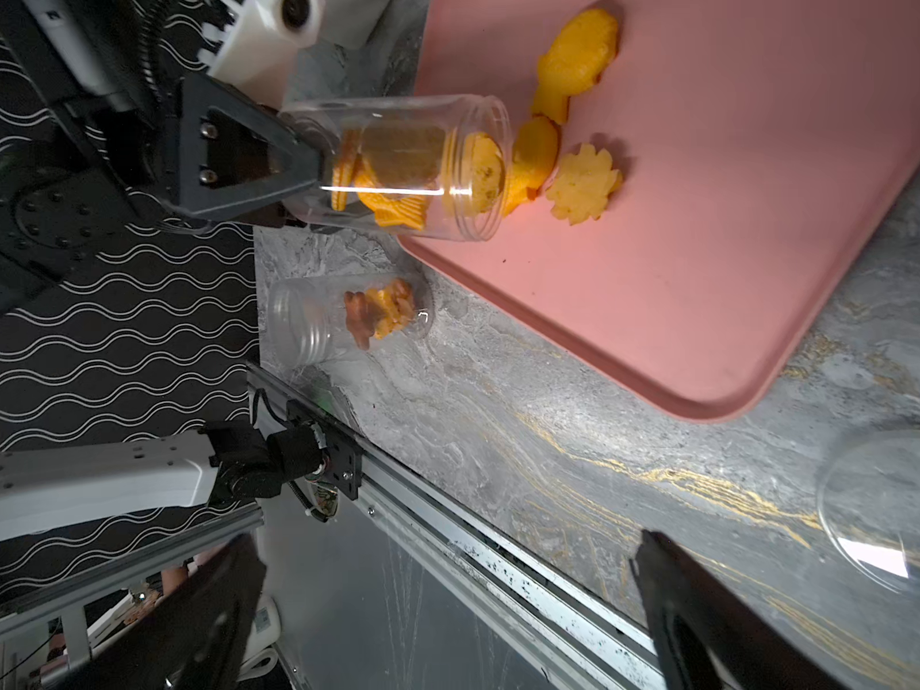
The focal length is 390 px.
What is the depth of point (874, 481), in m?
0.169
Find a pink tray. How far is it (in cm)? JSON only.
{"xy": [766, 113], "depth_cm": 17.9}
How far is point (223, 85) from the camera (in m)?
0.203
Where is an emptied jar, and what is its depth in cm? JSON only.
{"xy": [417, 156], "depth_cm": 17.7}
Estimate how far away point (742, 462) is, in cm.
20.3
